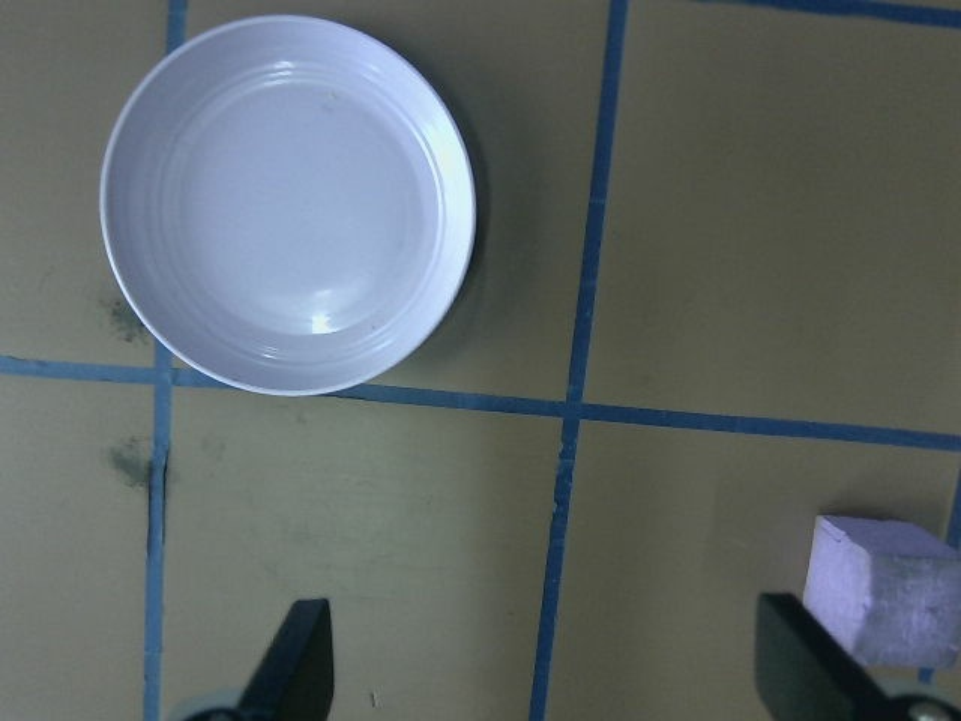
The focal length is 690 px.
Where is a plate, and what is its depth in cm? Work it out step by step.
Position in the image: (289, 184)
Edge pixels: (101, 205), (473, 205)
Apparent size = 473 - 101 = 372 px
Actual size ~ 19.8 cm
Distance = focal length * actual size / apparent size = 690 * 19.8 / 372 = 36.7 cm
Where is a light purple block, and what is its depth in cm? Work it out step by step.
Position in the image: (882, 589)
Edge pixels: (878, 664), (890, 522)
Apparent size = sqrt((890 - 878)**2 + (664 - 522)**2) = 143 px
Actual size ~ 8.0 cm
Distance = focal length * actual size / apparent size = 690 * 8.0 / 143 = 38.6 cm
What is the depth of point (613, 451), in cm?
41.2
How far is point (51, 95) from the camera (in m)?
0.386
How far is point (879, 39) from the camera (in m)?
0.385
